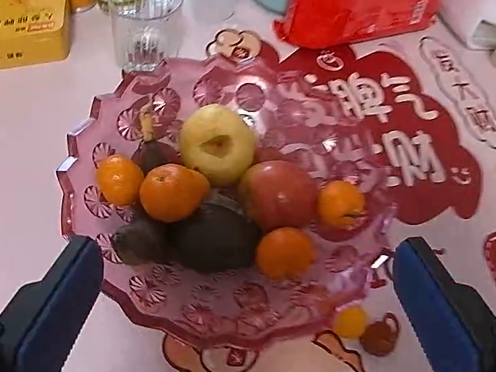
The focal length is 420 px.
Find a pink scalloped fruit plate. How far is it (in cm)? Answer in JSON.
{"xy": [243, 309], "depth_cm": 29.4}
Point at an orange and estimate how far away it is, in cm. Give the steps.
Location: (284, 251)
Edge pixels: (255, 257), (313, 248)
Apparent size = √((313 - 255)² + (257 - 248)²) = 59 px
Actual size ≈ 4.5 cm
Depth = focal length · actual size / apparent size = 420 · 4.5 / 59 = 32.0 cm
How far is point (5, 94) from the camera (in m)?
0.426
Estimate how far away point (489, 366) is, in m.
0.062
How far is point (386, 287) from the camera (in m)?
0.357
